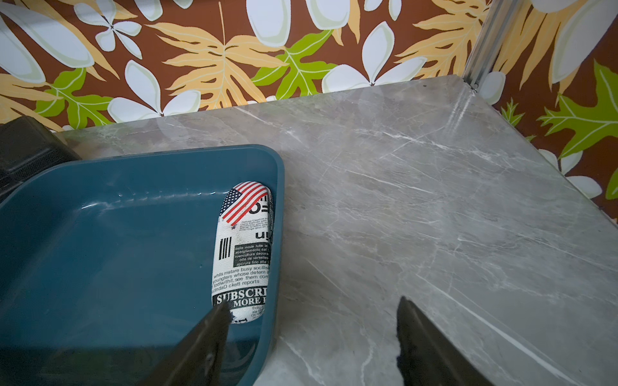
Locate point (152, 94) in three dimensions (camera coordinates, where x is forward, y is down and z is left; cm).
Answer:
(48.7, -20.6, 35.0)

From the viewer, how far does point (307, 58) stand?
1.493 ft

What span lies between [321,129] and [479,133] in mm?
264

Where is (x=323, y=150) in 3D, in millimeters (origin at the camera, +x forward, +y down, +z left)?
(371, -68, -28)

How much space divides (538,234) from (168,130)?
2.037 feet

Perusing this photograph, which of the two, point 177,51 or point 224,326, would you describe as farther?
point 177,51

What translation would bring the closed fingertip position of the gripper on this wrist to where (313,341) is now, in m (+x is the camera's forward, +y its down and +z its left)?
(0.115, 0.084, -0.005)

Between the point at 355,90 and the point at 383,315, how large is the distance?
16.24 inches

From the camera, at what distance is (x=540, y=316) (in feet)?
0.670

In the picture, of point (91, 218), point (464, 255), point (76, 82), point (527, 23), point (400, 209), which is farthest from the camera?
point (76, 82)

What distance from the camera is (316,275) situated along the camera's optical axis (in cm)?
24.8

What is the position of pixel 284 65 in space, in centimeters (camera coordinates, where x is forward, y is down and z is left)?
(46.3, -25.4, 5.0)

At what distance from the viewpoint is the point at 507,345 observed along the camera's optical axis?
19.4cm

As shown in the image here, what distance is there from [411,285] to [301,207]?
0.521ft

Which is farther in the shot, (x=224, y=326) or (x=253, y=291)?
(x=253, y=291)

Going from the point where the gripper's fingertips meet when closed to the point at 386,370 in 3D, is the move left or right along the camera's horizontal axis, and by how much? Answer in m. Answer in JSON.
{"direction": "right", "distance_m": 0.069}

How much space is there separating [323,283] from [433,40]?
50.2cm

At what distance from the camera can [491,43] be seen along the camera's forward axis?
43.0 centimetres

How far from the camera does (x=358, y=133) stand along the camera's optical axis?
0.388 metres

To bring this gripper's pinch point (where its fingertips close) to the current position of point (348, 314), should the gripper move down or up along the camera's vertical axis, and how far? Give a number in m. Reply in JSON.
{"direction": "down", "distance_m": 0.065}

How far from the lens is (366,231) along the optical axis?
0.274 metres

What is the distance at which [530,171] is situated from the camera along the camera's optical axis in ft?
0.987

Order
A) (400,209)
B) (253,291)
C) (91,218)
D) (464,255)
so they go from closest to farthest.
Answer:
(253,291)
(464,255)
(400,209)
(91,218)

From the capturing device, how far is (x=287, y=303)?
233 millimetres

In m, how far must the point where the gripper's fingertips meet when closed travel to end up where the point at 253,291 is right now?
0.130

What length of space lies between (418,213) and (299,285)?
174 millimetres

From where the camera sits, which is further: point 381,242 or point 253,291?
point 381,242
